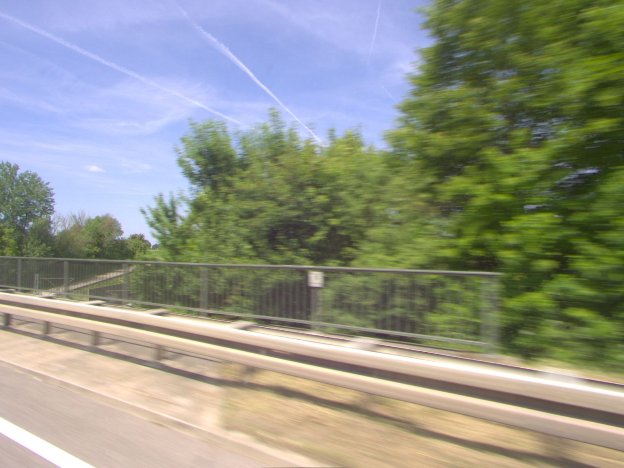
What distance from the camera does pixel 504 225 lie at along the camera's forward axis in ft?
21.0

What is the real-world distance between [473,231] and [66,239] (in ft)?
264

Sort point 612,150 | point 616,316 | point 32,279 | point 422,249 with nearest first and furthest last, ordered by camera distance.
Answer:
point 616,316
point 612,150
point 422,249
point 32,279

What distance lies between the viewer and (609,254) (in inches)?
191

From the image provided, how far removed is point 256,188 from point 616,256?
690 cm

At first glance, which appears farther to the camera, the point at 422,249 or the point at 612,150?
the point at 422,249

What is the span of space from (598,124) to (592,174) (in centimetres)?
199

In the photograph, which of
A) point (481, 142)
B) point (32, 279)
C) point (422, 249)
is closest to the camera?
point (481, 142)

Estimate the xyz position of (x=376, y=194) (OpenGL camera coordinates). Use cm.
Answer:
(135, 80, -803)

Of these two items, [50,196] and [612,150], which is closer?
[612,150]

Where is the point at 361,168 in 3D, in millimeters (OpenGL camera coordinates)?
(1205, 1538, -9435)

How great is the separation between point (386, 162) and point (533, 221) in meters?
3.62

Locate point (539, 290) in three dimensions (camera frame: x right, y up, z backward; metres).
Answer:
(3.55, -0.85, -6.05)

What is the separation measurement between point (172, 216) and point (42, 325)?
5786 millimetres

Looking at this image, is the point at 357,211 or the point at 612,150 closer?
the point at 612,150

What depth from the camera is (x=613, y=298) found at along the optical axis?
198 inches

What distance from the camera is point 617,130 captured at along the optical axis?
4.83 metres

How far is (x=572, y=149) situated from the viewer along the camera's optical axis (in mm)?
5477

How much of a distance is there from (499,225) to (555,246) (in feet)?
2.86

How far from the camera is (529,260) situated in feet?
19.2

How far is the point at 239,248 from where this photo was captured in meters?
10.1

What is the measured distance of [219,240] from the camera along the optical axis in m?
10.4

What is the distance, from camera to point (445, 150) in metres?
6.90
